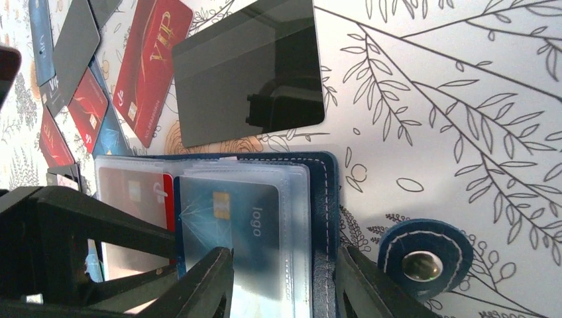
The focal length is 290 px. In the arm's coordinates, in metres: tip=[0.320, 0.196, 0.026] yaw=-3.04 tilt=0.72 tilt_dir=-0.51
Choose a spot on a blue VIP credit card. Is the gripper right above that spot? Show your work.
Blue VIP credit card: at (227, 210)
Where the gripper would land: (301, 254)
Offset right in the image ≈ -0.031 m
Offset up in the image ≈ 0.013 m
Image right, in the arm's axes = (cos(yaw), sin(yaw)) = (cos(-3.04), sin(-3.04)) = (-0.995, -0.101)
Image up, in the arm's axes = (-sin(yaw), cos(yaw)) = (0.101, -0.995)
Move = offset right · image right + offset up · image up = -0.031 · (-0.995, -0.101) + 0.013 · (0.101, -0.995) = (0.032, -0.010) m
Target = tip + move = (0.320, 0.196) + (0.032, -0.010) = (0.352, 0.186) m
Distance to move = √(0.032² + (-0.010)²) = 0.034 m
Lined up (within 0.02 m)? 0.034 ≥ 0.02, so no
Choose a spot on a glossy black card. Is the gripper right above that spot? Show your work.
Glossy black card: at (246, 64)
Where the gripper would land: (301, 254)
Offset right in the image ≈ -0.031 m
Offset up in the image ≈ 0.073 m
Image right, in the arm's axes = (cos(yaw), sin(yaw)) = (cos(-3.04), sin(-3.04)) = (-0.995, -0.101)
Image up, in the arm's axes = (-sin(yaw), cos(yaw)) = (0.101, -0.995)
Move = offset right · image right + offset up · image up = -0.031 · (-0.995, -0.101) + 0.073 · (0.101, -0.995) = (0.038, -0.070) m
Target = tip + move = (0.320, 0.196) + (0.038, -0.070) = (0.358, 0.126) m
Distance to move = √(0.038² + (-0.070)²) = 0.080 m
Lined up (within 0.02 m)? 0.080 ≥ 0.02, so no
